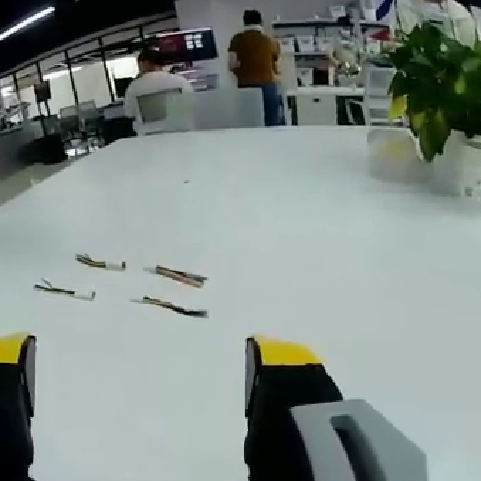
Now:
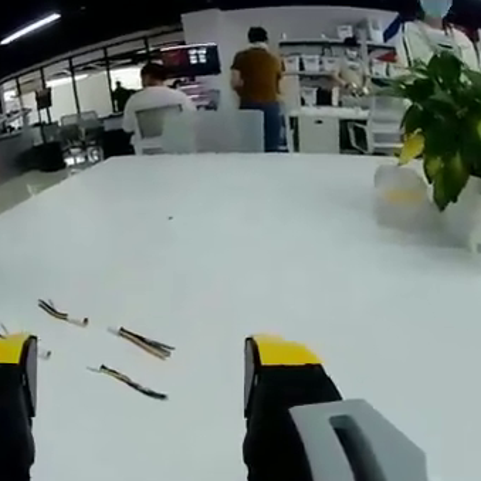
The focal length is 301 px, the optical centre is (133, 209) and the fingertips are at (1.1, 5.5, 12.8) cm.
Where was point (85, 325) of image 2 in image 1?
[123, 268]
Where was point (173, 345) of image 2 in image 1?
[205, 276]
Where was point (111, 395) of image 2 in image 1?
[156, 319]
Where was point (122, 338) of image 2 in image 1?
[158, 275]
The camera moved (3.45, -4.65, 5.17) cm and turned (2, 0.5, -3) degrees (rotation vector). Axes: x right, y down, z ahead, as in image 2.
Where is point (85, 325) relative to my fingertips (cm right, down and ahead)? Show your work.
Same point in image 1: (123, 268)
Lens distortion: too large to triangulate
Estimated depth ≈ 33.7 cm
Right of the camera ≈ -5.7 cm
Down from the camera ≈ 13.9 cm
From the fingertips = (right, down, depth) - fingertips = (-5.7, 13.9, 33.7) - (1.1, 5.5, 12.8) = (-6.8, 8.4, 20.9) cm
Between the fingers? no
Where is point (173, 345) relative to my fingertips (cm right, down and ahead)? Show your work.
Same point in image 1: (205, 276)
Lens distortion: too large to triangulate
Estimated depth ≈ 28.9 cm
Right of the camera ≈ 4.2 cm
Down from the camera ≈ 14.2 cm
From the fingertips = (right, down, depth) - fingertips = (4.2, 14.2, 28.9) - (1.1, 5.5, 12.8) = (3.1, 8.7, 16.1) cm
Between the fingers? no
